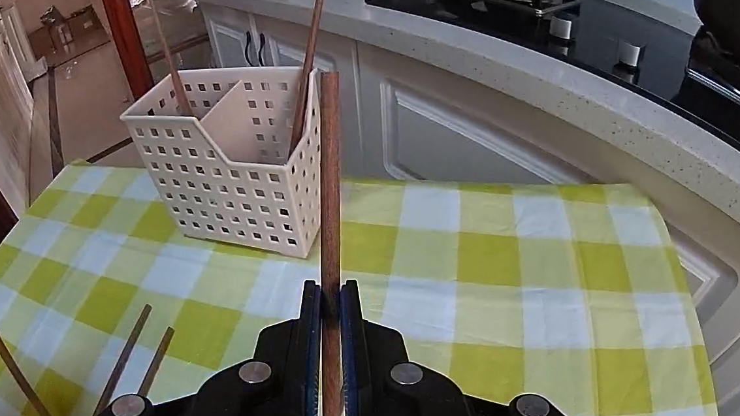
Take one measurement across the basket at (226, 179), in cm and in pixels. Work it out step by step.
Real span ≈ 15.9 cm
Edge pixels: (220, 69), (220, 240)
Span in the image = 240 − 69 = 171 px
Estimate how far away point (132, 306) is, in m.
0.335
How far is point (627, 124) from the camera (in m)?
0.321
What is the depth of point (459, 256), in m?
0.340
